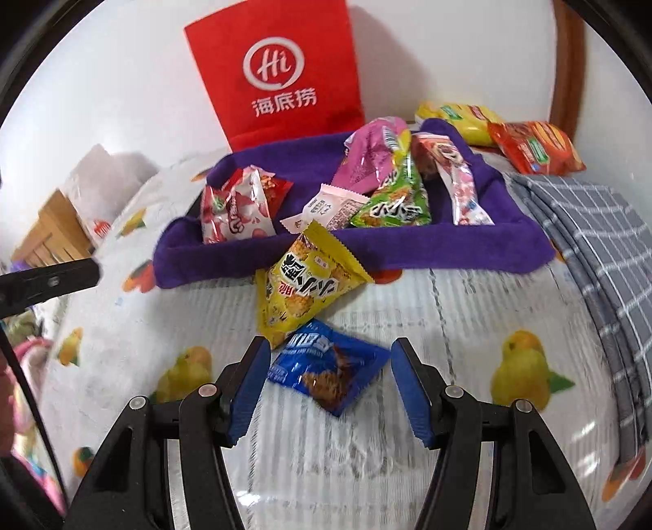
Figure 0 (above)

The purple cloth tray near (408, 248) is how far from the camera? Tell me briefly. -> The depth is 17.6 cm.
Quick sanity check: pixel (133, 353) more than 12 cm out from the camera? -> Yep
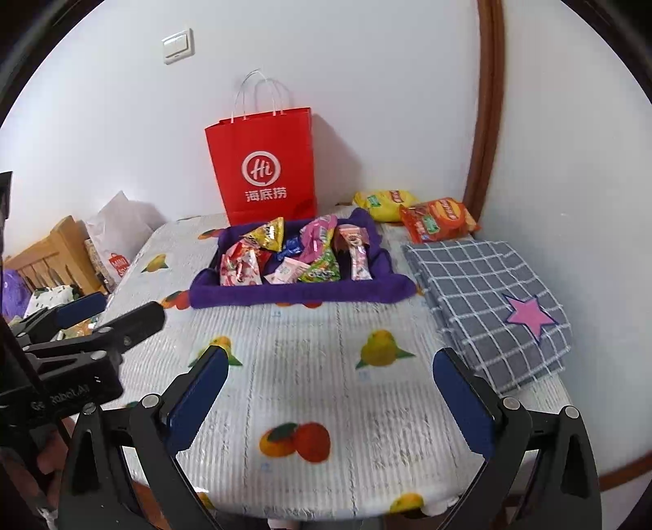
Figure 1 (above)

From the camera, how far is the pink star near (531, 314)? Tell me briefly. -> About 32.6 cm.
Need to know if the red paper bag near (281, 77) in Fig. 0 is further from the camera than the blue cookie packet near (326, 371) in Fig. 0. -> Yep
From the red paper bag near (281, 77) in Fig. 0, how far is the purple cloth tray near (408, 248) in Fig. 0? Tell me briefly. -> 29.6 cm
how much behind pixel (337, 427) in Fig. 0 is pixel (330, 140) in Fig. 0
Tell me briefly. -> 17.4 cm farther.
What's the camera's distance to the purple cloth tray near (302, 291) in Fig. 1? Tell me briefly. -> Estimated at 39.6 cm.
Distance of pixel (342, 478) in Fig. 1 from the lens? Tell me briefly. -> That's 20.9 cm.
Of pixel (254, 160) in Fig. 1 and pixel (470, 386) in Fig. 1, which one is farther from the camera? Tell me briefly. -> Pixel (254, 160) in Fig. 1 lies farther out.
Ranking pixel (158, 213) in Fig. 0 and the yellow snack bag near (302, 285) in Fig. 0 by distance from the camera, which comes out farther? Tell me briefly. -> pixel (158, 213) in Fig. 0
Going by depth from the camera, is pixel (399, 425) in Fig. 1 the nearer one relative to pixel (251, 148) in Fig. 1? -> Yep
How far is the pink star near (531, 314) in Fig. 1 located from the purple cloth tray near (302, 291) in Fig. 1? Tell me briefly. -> That's roughly 39.6 cm.
